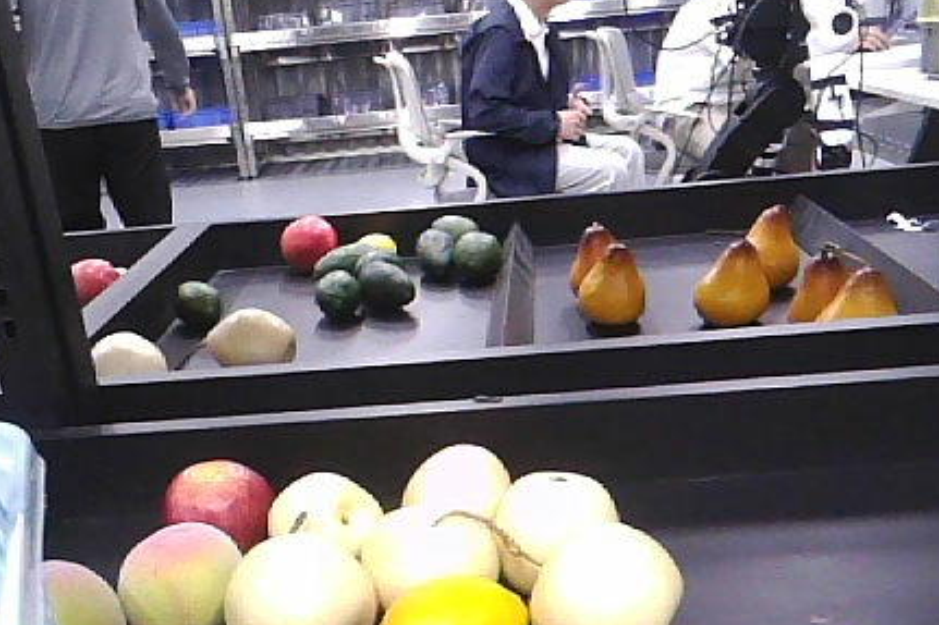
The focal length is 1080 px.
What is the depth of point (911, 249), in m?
1.372
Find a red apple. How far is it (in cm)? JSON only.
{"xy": [308, 236], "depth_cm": 150.3}
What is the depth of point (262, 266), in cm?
159.2
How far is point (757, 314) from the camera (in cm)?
114.1
